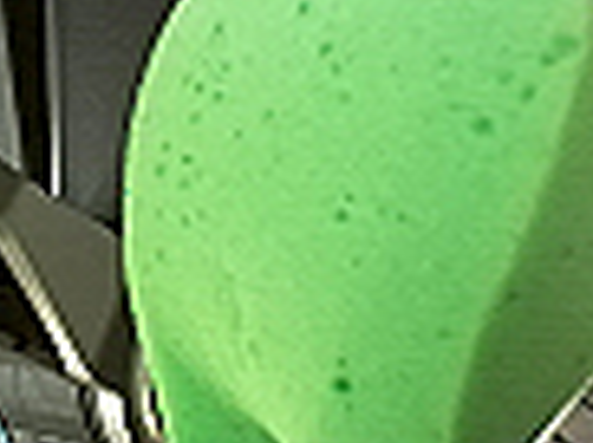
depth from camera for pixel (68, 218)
Maybe 27.2 cm.

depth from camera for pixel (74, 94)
Maybe 42.0 cm.

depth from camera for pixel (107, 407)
Maybe 27.9 cm.

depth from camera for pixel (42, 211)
Maybe 26.0 cm.

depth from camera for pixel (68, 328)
Maybe 26.0 cm.

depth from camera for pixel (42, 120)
Maybe 43.5 cm.

